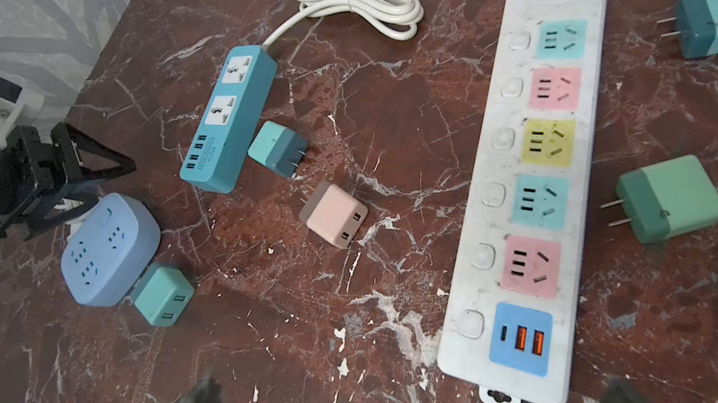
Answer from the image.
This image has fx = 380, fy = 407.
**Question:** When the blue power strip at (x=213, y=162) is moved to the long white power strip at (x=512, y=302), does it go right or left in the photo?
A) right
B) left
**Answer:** A

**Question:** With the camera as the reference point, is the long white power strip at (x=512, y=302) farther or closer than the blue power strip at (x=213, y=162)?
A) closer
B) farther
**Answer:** A

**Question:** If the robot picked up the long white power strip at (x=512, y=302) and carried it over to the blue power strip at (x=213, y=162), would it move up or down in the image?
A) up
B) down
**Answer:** A

